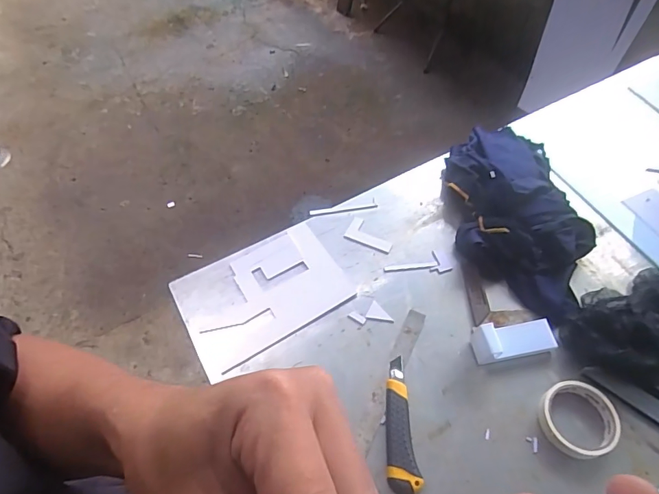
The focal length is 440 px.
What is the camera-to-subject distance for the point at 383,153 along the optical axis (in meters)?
2.040

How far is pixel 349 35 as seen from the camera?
262.5 cm

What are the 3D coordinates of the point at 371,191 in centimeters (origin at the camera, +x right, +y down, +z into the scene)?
(7.9, -10.5, 83.0)

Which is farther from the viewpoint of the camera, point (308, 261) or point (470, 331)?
point (308, 261)

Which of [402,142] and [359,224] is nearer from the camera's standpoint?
[359,224]

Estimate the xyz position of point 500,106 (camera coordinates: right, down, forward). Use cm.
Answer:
(76.6, -63.1, 198.1)

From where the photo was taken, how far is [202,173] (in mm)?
1958

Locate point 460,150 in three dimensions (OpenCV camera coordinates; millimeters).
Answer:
(249, -183, 842)

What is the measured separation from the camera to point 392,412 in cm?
58.8

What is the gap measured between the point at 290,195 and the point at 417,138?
679 mm

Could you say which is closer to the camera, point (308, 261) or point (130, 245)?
point (308, 261)

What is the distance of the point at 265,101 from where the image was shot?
2284 mm

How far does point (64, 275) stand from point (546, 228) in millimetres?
1753

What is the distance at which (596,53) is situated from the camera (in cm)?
179.0

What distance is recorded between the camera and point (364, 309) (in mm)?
680

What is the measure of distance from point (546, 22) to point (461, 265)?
5.562 ft

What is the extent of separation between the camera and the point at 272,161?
2.018 m

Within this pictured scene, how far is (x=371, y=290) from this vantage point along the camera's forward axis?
70.3 cm

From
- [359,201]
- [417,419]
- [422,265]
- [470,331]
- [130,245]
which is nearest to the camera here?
[417,419]

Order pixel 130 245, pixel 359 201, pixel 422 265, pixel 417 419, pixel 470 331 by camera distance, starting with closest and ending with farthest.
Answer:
1. pixel 417 419
2. pixel 470 331
3. pixel 422 265
4. pixel 359 201
5. pixel 130 245

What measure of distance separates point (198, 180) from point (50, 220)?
62.9cm

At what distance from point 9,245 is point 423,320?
1885 mm

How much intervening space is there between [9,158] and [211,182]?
3.465 ft
